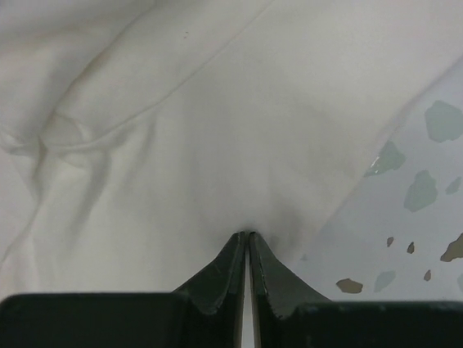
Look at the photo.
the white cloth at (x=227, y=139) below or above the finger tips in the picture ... Above.
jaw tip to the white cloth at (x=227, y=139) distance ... 2in.
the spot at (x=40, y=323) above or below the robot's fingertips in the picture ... Below.
